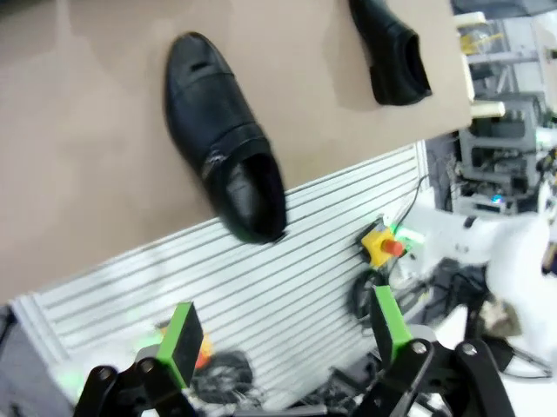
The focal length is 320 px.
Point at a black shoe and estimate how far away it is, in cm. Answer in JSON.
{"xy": [215, 130], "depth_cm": 32.7}
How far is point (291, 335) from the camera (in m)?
0.712
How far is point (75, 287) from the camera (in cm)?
44.1
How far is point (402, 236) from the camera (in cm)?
79.9
